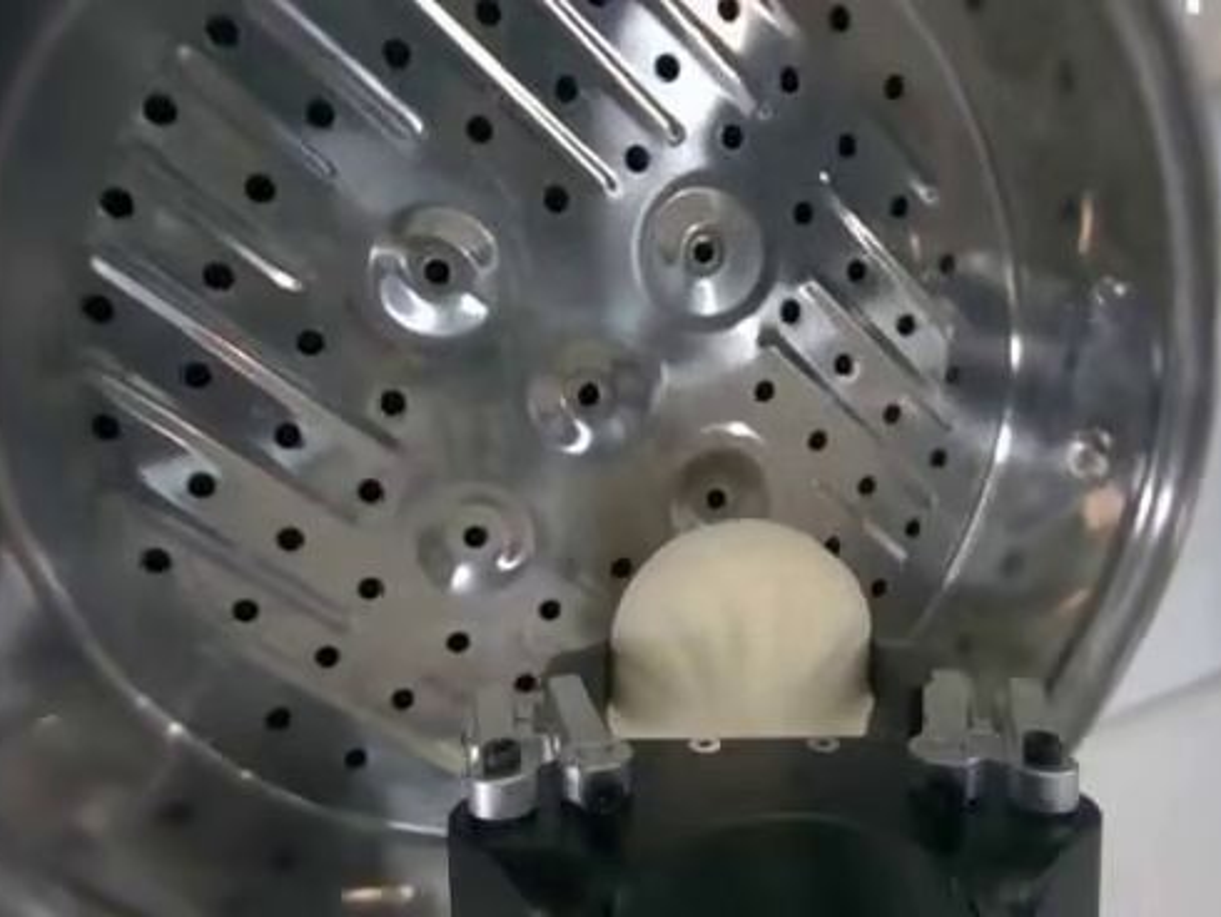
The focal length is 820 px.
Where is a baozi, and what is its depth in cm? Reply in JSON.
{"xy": [738, 624], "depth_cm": 22.1}
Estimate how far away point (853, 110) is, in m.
0.23
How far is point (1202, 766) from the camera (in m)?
0.50
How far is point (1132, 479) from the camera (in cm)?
22.3
